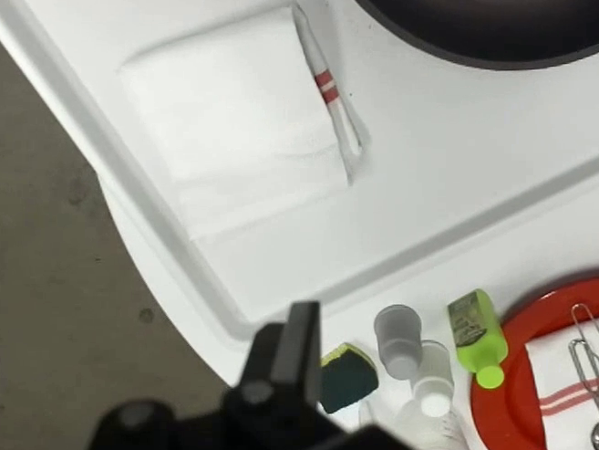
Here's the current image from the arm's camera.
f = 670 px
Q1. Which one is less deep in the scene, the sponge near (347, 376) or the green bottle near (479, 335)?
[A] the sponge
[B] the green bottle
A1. [B]

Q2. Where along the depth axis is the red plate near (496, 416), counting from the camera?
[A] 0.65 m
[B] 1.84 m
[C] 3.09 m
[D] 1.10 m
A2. [A]

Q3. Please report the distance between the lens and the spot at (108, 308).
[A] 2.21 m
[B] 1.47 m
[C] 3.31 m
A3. [B]

